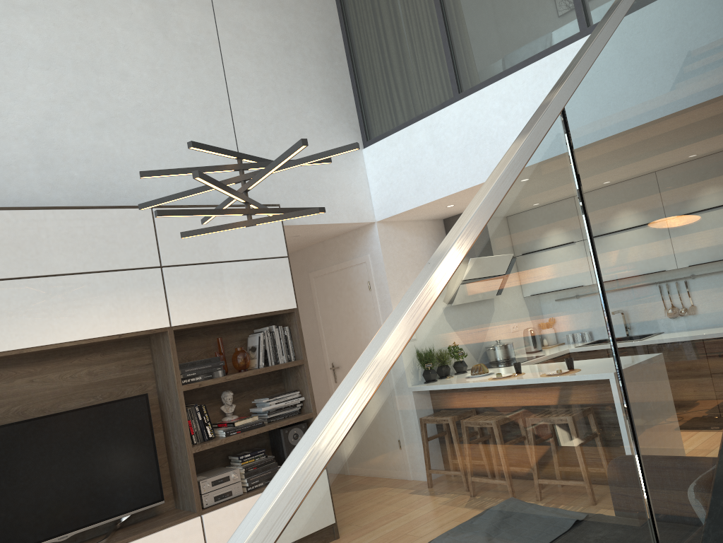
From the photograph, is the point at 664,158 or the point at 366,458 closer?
the point at 366,458

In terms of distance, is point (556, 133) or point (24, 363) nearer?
point (556, 133)

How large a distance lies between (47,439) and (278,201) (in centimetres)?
246

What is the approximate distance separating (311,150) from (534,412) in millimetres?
4911

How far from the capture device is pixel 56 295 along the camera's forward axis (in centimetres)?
357

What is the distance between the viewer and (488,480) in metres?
0.71

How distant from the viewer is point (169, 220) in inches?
162

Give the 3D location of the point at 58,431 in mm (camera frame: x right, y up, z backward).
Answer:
(-1754, -927, -3630)

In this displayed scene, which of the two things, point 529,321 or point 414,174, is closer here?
point 529,321

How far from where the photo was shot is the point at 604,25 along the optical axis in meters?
1.13

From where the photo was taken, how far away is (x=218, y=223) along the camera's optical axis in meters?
4.35

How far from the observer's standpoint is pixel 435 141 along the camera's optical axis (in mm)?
5236

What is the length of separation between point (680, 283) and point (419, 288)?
2.30ft

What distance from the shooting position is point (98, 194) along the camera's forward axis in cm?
419

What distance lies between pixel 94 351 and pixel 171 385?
1.72 ft

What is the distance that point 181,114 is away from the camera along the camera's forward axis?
4.71 meters

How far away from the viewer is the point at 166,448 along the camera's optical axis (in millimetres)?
4148

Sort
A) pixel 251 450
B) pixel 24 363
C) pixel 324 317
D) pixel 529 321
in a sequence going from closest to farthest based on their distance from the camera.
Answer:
pixel 529 321 < pixel 24 363 < pixel 251 450 < pixel 324 317

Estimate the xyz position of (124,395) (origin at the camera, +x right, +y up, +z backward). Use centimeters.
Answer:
(-153, -80, -404)

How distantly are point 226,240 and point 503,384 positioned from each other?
3.80 meters

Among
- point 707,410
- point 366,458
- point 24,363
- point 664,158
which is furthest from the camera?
point 24,363

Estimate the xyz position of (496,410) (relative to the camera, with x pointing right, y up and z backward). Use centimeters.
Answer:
(16, -16, -74)

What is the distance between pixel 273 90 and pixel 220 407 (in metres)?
2.67
